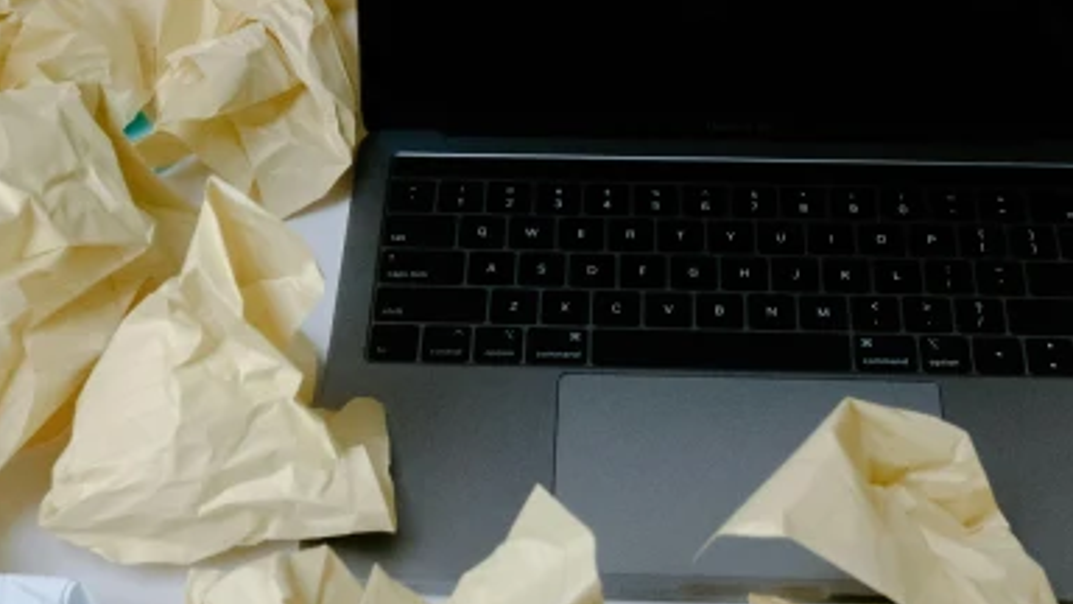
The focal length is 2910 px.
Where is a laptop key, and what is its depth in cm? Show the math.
Pixel: (722, 353)
Edges: (593, 348), (850, 356)
Apparent size = √((850 - 593)² + (356 - 348)²) = 257 px
True size ≈ 9.1 cm
Distance = focal length · true size / apparent size = 2910 · 9.1 / 257 = 103.0 cm
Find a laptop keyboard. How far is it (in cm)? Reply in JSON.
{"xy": [747, 269], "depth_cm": 105.4}
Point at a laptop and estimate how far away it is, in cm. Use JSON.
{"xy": [753, 90], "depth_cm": 110.5}
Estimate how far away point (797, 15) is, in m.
1.10
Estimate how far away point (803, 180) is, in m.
1.09
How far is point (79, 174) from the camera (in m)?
1.02
